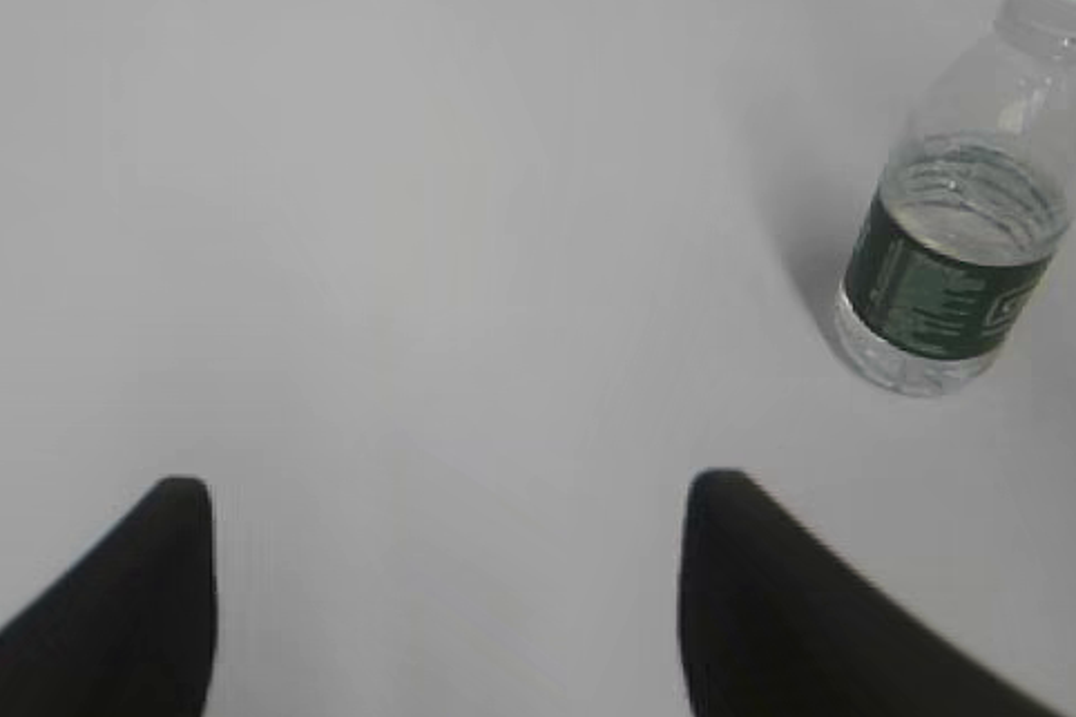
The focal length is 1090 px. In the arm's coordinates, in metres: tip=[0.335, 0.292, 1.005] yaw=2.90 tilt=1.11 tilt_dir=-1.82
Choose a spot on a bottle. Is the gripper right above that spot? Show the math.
Bottle: at (961, 237)
Spot straight below the gripper: below the image
Gap right in the image ≈ 0.170 m
Gap up in the image ≈ 0.186 m
Image right, in the arm's axes = (cos(yaw), sin(yaw)) = (cos(2.90), sin(2.90)) = (-0.971, 0.239)
Image up, in the arm's axes = (-sin(yaw), cos(yaw)) = (-0.239, -0.971)
Move = gap right * image right + gap up * image up = 0.170 * (-0.971, 0.239) + 0.186 * (-0.239, -0.971) = (-0.210, -0.140) m
Goal = tip + move = (0.335, 0.292) + (-0.210, -0.140) = (0.125, 0.152) m
Length of the move = sqrt((-0.210)^2 + (-0.140)^2) = 0.252 m
Lined up (within 0.02 m)? 0.252 >= 0.02, so no
